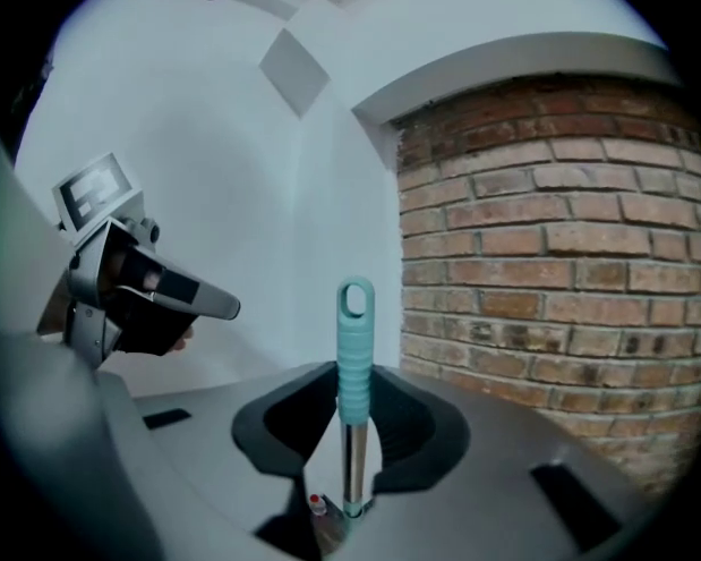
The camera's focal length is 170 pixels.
Prompt: Which is closest to the camera between point (353, 354) and point (307, 189)?
Response: Point (353, 354)

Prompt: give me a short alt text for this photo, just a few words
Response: gripper holding a handle near a brick wall

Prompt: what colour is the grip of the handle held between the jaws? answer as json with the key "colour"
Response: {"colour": "teal"}

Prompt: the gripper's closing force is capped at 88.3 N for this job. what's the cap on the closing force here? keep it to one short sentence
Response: the closing force is capped at 88.3 N.

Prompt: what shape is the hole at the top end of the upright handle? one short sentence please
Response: the hole is an elongated oval.

